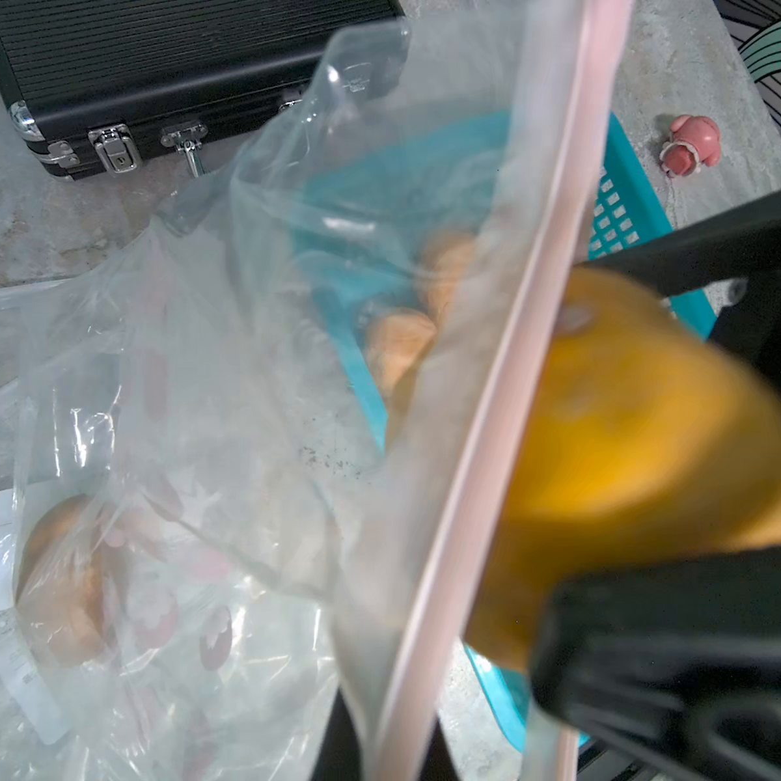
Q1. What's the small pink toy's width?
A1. It's about 5.4 cm across.

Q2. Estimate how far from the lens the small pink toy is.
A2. 44.9 cm, roughly.

